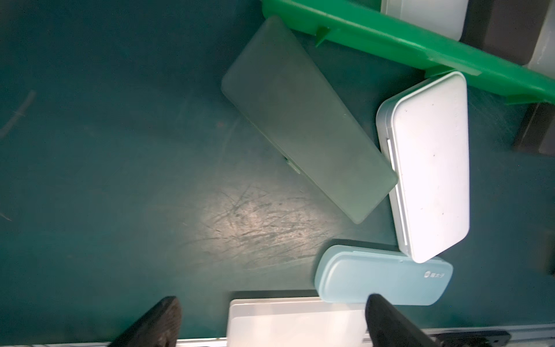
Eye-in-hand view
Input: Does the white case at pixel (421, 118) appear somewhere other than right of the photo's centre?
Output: no
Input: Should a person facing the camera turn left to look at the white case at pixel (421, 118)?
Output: yes
